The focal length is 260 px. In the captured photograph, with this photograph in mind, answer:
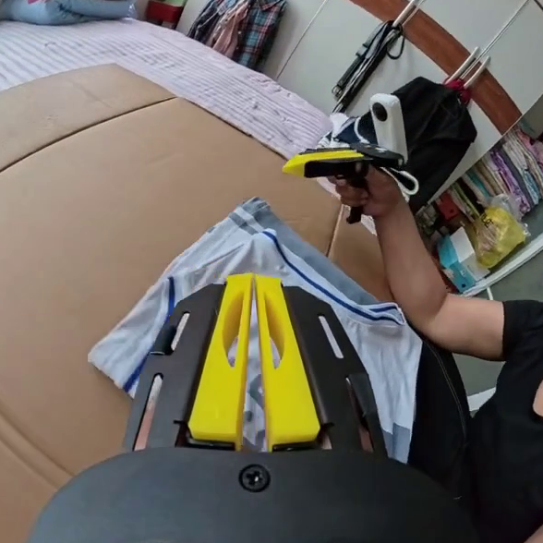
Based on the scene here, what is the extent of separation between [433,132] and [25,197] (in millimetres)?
2113

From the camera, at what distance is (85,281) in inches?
10.64

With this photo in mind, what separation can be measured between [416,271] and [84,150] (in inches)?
27.40

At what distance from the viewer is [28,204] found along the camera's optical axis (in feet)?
0.88

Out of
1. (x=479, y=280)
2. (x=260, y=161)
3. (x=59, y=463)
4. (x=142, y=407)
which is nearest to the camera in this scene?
(x=142, y=407)

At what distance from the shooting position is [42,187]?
29.3cm

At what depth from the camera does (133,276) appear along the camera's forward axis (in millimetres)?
308

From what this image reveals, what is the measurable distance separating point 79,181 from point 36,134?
0.19 meters

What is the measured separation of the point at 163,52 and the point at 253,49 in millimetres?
1003

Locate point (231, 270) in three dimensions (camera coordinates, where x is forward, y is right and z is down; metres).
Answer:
(0.359, -0.056, -0.002)

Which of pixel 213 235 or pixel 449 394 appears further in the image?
pixel 449 394

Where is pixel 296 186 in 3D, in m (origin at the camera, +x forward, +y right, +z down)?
(0.627, 0.065, -0.212)

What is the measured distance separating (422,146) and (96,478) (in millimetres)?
2104

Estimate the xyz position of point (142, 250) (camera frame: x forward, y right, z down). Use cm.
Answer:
(33.3, -17.8, -3.0)

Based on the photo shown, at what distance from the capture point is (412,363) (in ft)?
1.62

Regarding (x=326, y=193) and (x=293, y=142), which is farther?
(x=293, y=142)

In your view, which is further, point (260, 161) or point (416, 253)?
point (260, 161)

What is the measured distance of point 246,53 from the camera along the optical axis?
60.13 inches

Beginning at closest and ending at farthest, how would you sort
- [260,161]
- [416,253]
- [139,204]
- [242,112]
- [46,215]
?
[46,215] → [139,204] → [416,253] → [260,161] → [242,112]

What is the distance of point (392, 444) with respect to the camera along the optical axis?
37.2cm

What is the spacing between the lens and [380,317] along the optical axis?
463mm

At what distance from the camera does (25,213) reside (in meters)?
0.26

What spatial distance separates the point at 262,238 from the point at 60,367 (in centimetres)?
32.9
